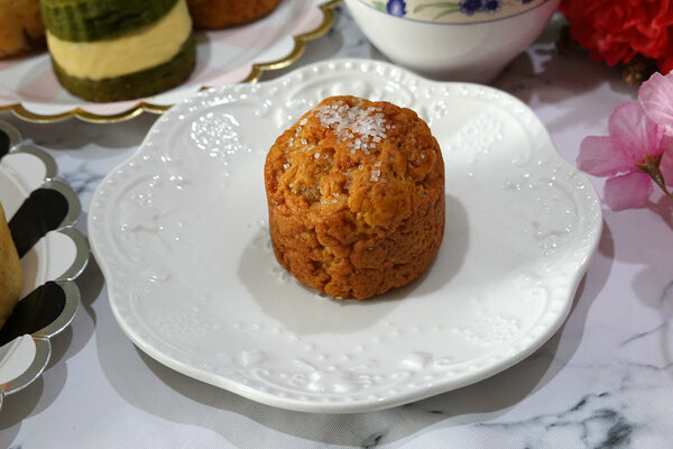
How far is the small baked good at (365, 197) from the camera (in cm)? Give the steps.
Edge pixels: (354, 96), (354, 299)
True size ≈ 8.0 cm
Size in pixels = 299 - 96 = 203 px
Focal length ≈ 1230 px
Depth = focal length * true size / size in pixels = 1230 * 8.0 / 203 = 48.5 cm
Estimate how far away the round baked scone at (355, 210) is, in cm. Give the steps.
Edge pixels: (354, 96), (355, 300)
True size ≈ 8.1 cm
Size in pixels = sqrt((355 - 354)^2 + (300 - 96)^2) = 204 px
Depth = focal length * true size / size in pixels = 1230 * 8.1 / 204 = 48.8 cm
